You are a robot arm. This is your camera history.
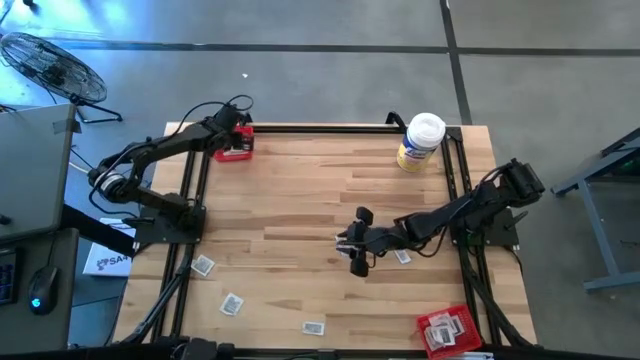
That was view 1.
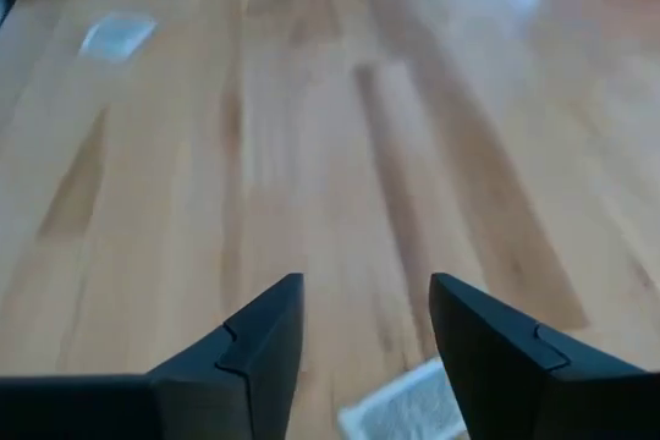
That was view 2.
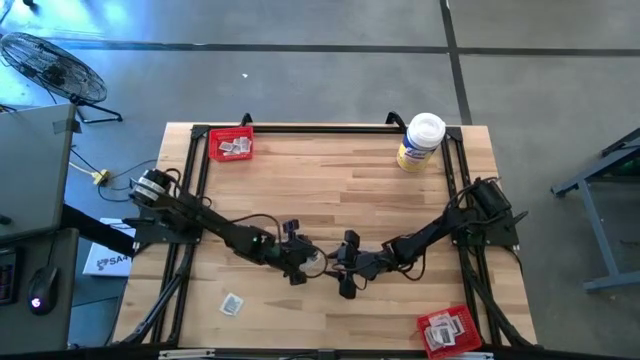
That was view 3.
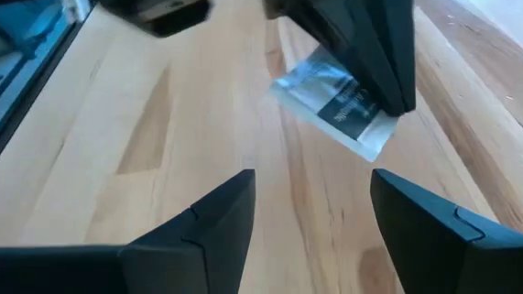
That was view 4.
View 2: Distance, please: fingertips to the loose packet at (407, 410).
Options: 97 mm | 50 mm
97 mm
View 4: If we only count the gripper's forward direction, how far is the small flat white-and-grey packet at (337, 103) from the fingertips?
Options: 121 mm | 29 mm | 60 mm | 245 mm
29 mm
